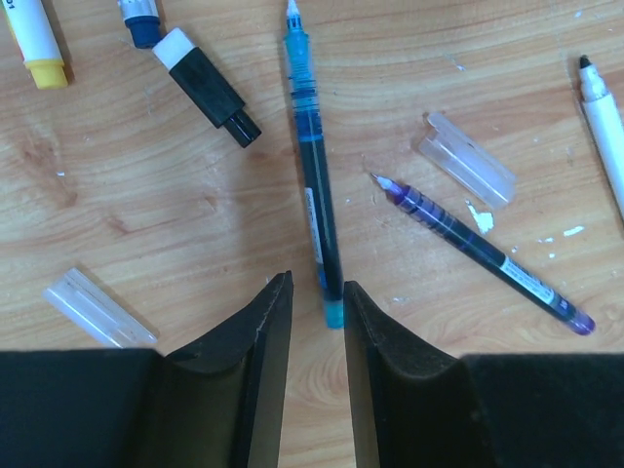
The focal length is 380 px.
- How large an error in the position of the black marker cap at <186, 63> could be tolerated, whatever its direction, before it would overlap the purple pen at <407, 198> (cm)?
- 4.4 cm
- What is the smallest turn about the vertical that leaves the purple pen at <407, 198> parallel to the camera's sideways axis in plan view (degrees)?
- 34 degrees
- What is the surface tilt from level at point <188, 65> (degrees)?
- 1 degree
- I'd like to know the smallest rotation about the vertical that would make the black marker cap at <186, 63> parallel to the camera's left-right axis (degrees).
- 51 degrees
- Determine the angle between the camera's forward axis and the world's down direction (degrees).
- 17 degrees
